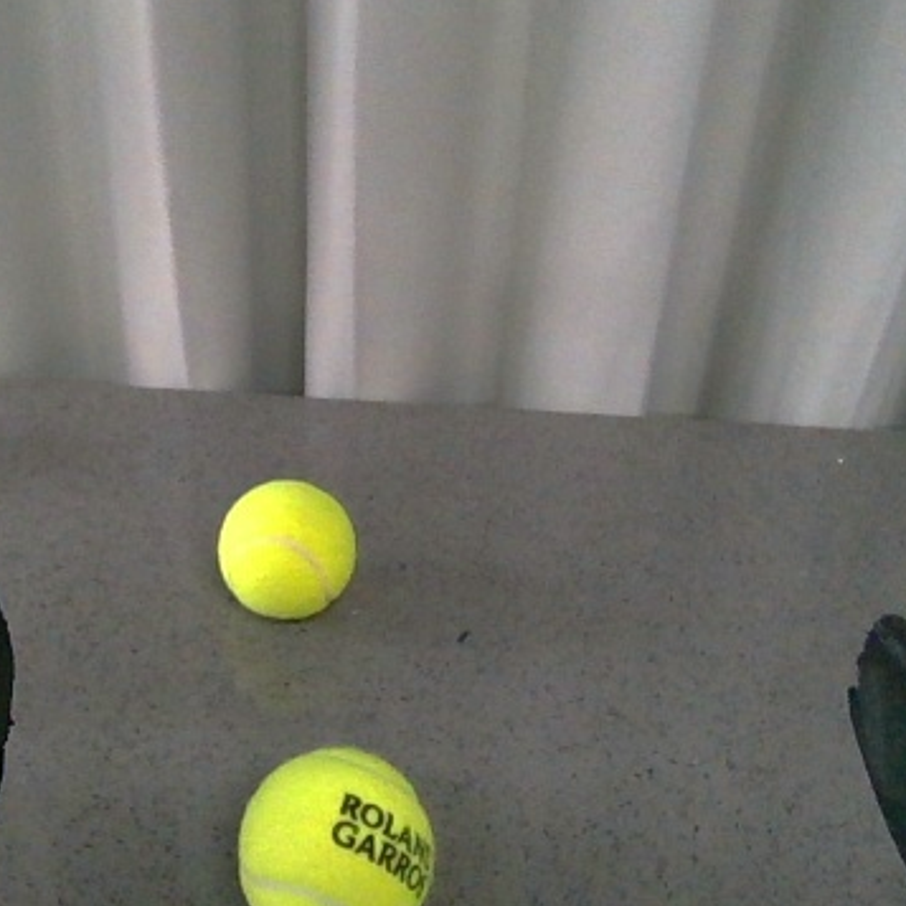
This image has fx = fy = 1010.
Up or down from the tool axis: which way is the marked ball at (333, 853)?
It's down in the gripper's frame.
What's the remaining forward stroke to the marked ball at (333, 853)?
Close to 13.5 centimeters.
